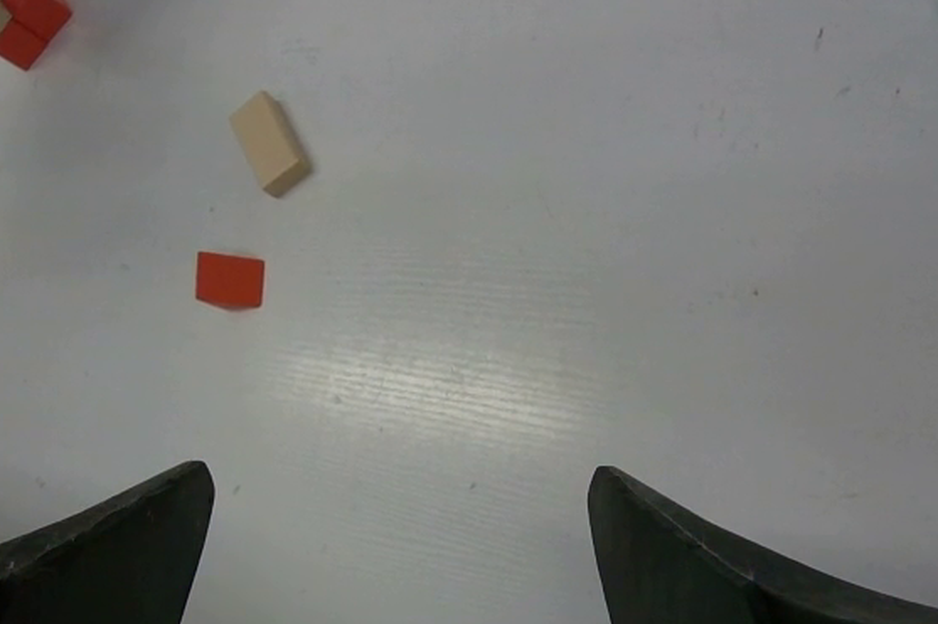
Query: Would shoving the red wedge leftward bring it closer to the middle of the picture?
Result: no
Query: Would someone who claims the red wedge lies left of the image centre be mistaken?
Result: no
